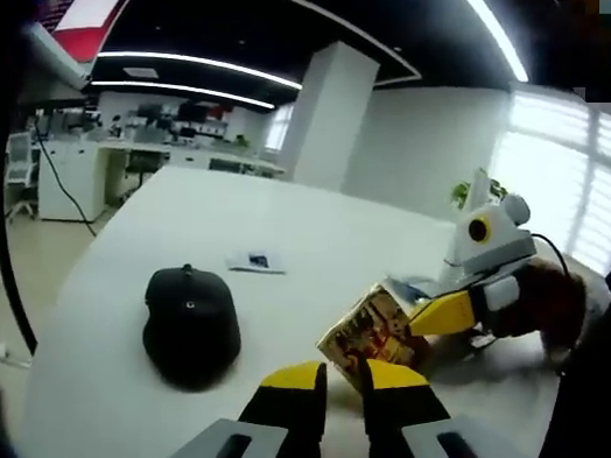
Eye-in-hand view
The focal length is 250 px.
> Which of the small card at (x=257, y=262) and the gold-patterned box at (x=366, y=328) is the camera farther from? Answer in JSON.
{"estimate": "small card"}
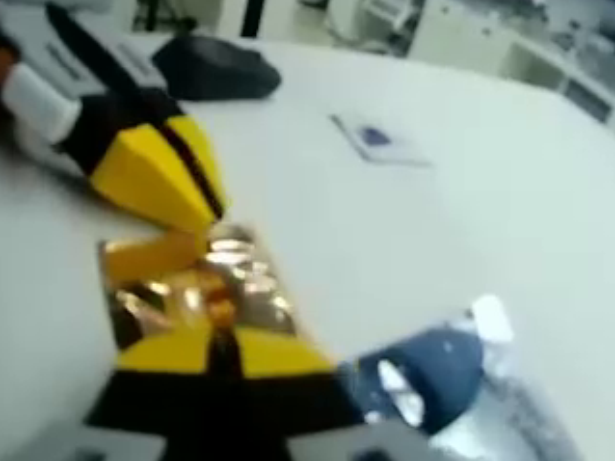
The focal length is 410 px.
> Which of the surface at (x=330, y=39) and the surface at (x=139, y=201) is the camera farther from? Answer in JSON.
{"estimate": "surface at (x=330, y=39)"}
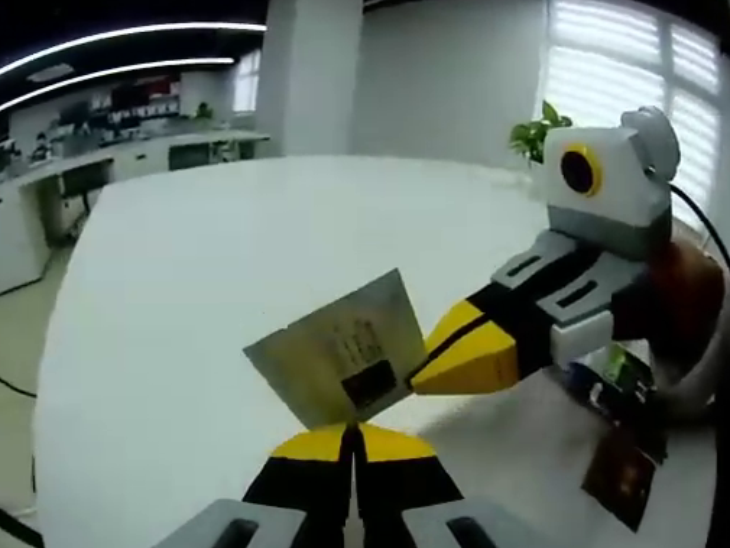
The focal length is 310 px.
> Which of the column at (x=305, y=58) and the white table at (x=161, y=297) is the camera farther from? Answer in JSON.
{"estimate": "column"}
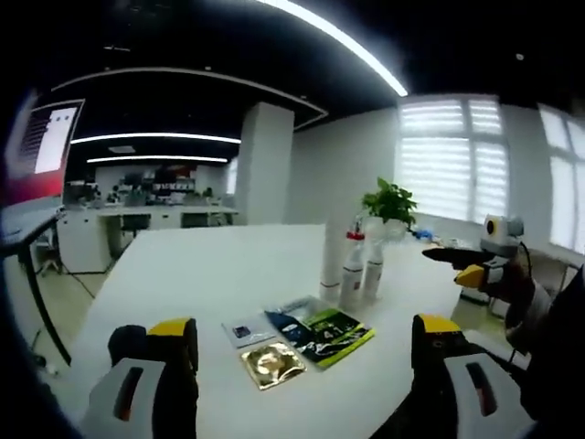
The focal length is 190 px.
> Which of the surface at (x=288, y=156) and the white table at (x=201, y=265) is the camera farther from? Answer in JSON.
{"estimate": "surface at (x=288, y=156)"}
